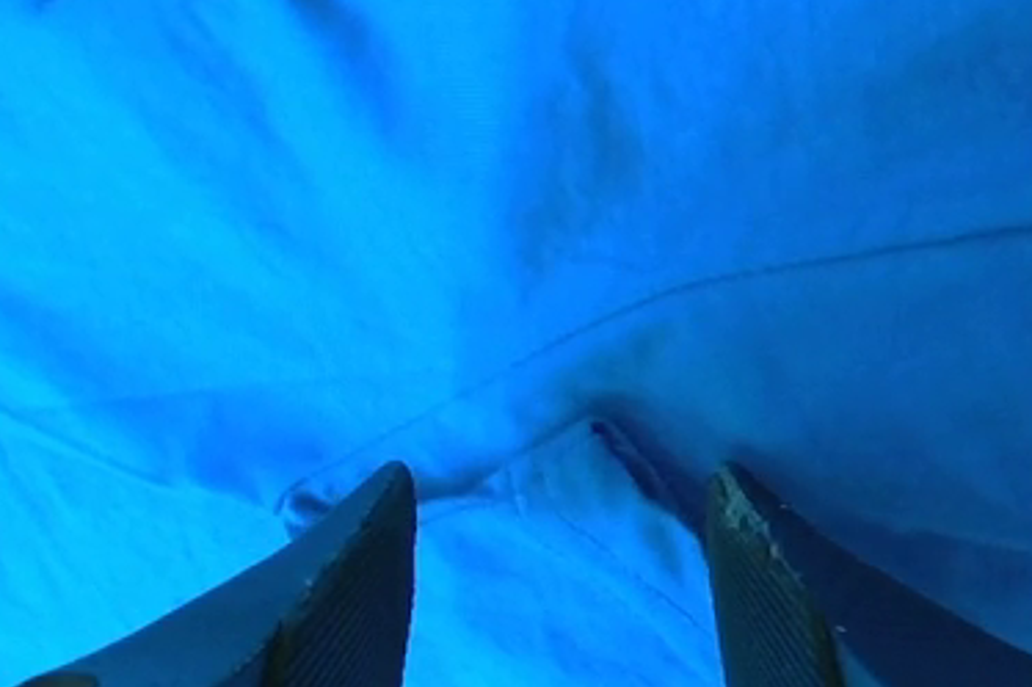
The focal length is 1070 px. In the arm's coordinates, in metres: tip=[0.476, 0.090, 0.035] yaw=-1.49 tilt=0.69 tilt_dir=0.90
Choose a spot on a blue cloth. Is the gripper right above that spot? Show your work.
Blue cloth: pixel (983, 177)
Spot straight below the gripper: (594, 458)
Error right in the image ≈ 0.048 m
Error up in the image ≈ 0.048 m
Image right, in the arm's axes = (cos(yaw), sin(yaw)) = (cos(-1.49), sin(-1.49)) = (0.081, -0.997)
Image up, in the arm's axes = (-sin(yaw), cos(yaw)) = (0.997, 0.081)
Move = error right × image right + error up × image up = 0.048 × (0.081, -0.997) + 0.048 × (0.997, 0.081) = (0.052, -0.044) m
New position = tip + move = (0.476, 0.090) + (0.052, -0.044) = (0.528, 0.046) m
Length of the move = √(0.052² + (-0.044)²) = 0.068 m
Lined up (within 0.02 m)? 0.068 ≥ 0.02, so no
